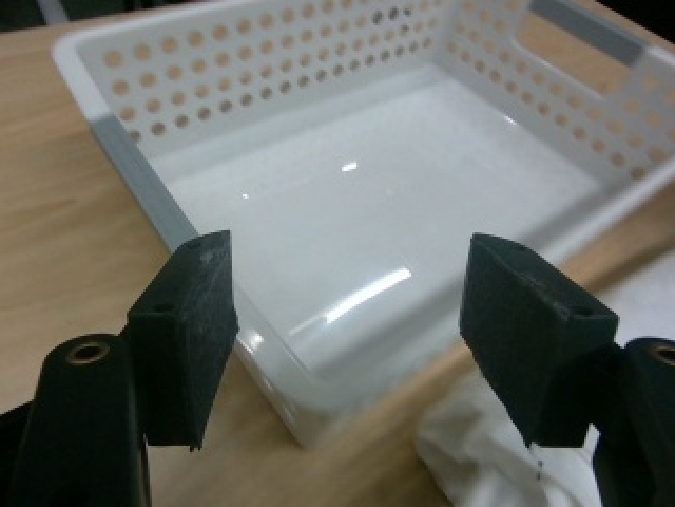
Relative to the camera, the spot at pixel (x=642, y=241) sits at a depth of 293 mm.
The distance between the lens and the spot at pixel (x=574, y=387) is 75 mm.
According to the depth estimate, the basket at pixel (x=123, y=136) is 173 mm from the camera.
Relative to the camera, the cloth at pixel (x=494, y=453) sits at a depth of 168 mm.
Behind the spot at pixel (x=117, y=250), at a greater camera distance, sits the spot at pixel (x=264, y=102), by 76 mm.
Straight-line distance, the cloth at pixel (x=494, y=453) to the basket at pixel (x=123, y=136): 183 mm.
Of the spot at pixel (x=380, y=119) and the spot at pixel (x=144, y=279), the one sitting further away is the spot at pixel (x=380, y=119).
